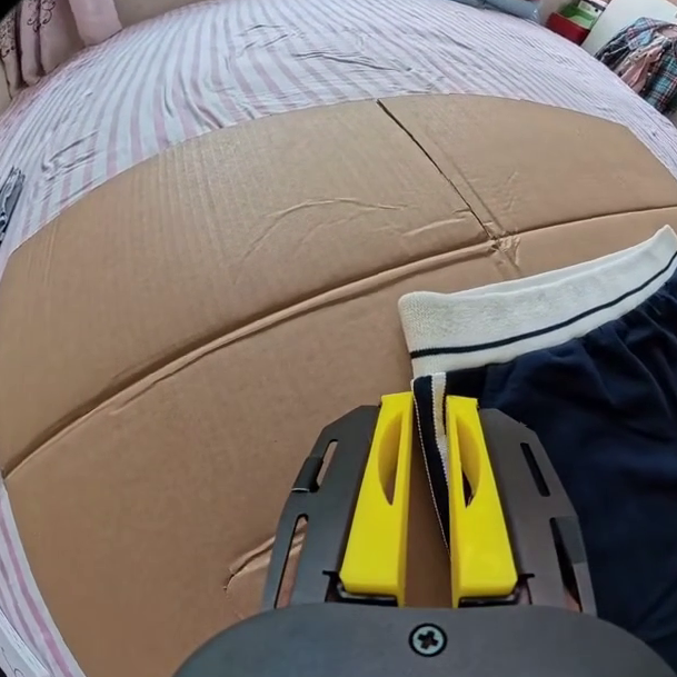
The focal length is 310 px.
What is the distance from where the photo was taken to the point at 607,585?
0.434ft

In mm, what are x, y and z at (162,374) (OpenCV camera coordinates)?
(-132, 21, 219)

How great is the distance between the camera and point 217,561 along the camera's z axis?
16.8 cm

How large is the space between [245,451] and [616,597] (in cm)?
32.4

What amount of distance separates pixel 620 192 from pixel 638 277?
0.220 meters

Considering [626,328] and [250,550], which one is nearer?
[250,550]

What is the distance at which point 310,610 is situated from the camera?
0.045 metres

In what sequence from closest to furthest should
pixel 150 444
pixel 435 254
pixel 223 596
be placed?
pixel 223 596 < pixel 150 444 < pixel 435 254

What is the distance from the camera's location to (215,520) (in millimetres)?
179

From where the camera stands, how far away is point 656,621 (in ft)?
0.332

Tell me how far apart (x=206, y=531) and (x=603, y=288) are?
394mm

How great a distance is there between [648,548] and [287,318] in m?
0.374

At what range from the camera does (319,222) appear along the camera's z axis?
27.0 cm

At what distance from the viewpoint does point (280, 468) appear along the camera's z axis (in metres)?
0.193

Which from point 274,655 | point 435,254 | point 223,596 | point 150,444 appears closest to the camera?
point 274,655

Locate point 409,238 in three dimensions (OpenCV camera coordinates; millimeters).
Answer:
(58, -88, 265)

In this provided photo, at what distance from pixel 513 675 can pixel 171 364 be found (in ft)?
0.821

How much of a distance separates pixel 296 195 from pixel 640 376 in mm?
361

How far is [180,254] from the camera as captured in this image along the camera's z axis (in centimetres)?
25.9

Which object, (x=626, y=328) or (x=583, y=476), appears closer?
(x=583, y=476)

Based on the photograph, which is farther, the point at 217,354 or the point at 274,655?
the point at 217,354

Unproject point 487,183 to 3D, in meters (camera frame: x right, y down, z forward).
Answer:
(0.152, -0.179, 0.304)

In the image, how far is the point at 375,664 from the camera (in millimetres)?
34
